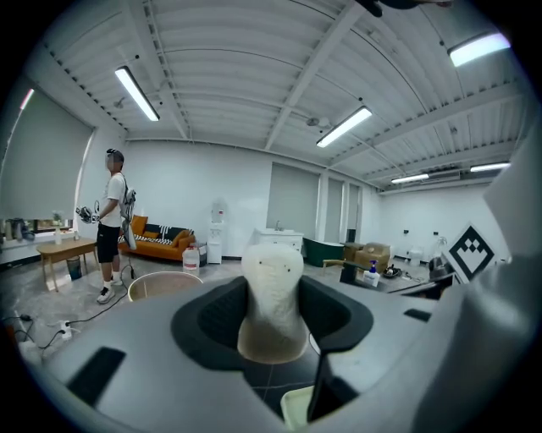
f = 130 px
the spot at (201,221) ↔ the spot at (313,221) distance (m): 2.8
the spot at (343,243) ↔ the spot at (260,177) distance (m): 3.0
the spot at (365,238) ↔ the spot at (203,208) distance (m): 5.0
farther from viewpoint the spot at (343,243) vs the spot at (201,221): spot at (343,243)
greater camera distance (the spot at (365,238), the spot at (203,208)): spot at (365,238)
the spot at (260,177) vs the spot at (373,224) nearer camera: spot at (260,177)
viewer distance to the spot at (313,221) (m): 3.4
